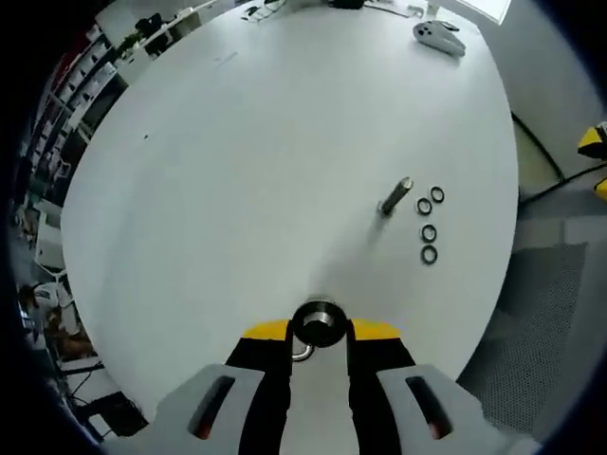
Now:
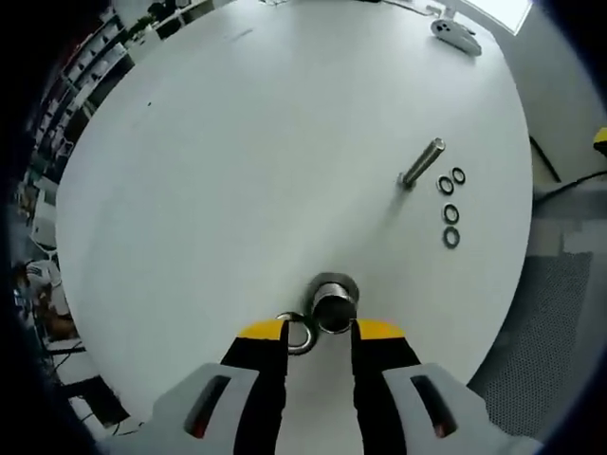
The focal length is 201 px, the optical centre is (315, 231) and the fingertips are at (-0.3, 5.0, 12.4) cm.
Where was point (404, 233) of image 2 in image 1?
[384, 256]
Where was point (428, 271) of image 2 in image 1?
[407, 287]
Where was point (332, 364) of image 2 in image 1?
[329, 368]
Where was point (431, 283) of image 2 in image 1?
[411, 298]
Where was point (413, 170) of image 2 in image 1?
[389, 202]
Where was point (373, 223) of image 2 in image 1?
[355, 249]
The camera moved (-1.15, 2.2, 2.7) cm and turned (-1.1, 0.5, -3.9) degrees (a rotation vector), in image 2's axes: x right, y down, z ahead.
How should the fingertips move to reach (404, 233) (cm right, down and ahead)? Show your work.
Same point in image 1: (384, 256)
Lens distortion: too large to triangulate
Depth ≈ 15.0 cm
Right of the camera ≈ 7.1 cm
Down from the camera ≈ 0.2 cm
From the fingertips = (right, down, depth) - fingertips = (7.1, 0.2, 15.0) - (-0.3, 5.0, 12.4) = (7.4, -4.8, 2.6) cm
Between the fingers? no
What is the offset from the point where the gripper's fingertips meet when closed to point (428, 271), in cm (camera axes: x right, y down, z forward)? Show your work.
Same point in image 1: (407, 287)
Lens distortion: too large to triangulate
Depth ≈ 14.3 cm
Right of the camera ≈ 9.1 cm
Down from the camera ≈ 3.3 cm
From the fingertips = (right, down, depth) - fingertips = (9.1, 3.3, 14.3) - (-0.3, 5.0, 12.4) = (9.4, -1.7, 1.9) cm
Between the fingers? no
